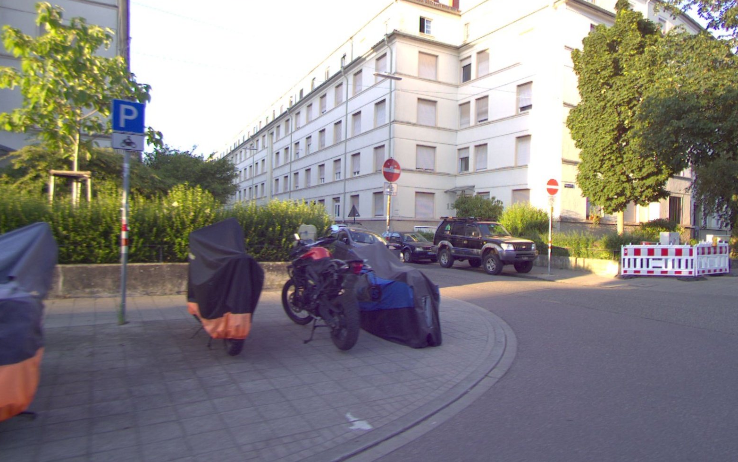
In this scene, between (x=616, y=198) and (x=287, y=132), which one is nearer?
(x=616, y=198)

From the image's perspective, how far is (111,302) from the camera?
7.74 metres

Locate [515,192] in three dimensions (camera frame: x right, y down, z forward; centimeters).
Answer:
(883, -226, 2806)

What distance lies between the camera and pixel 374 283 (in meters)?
5.47

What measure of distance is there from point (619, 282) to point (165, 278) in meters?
12.9

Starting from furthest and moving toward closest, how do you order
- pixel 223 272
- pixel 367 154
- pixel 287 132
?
pixel 287 132, pixel 367 154, pixel 223 272

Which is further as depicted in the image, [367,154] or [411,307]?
[367,154]

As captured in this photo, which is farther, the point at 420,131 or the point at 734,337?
the point at 420,131

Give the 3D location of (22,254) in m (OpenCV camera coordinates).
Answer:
(-2.87, 0.19, 3.87)

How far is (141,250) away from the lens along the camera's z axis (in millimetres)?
8832

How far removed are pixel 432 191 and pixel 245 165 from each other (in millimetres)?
43727

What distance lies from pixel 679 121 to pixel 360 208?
73.9ft

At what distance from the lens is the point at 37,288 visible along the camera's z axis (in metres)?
3.97

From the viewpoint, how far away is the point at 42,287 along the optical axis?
13.5ft

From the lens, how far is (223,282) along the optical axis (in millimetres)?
4891

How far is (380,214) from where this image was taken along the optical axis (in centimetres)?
3140

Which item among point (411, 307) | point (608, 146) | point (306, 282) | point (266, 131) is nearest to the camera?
point (411, 307)

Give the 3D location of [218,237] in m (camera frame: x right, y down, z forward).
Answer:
(-1.94, 0.08, 5.98)

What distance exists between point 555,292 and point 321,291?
276 inches

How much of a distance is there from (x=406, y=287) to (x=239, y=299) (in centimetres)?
214

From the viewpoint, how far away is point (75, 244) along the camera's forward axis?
8.27 meters

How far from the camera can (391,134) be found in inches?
1195

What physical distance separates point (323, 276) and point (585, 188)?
18983 mm
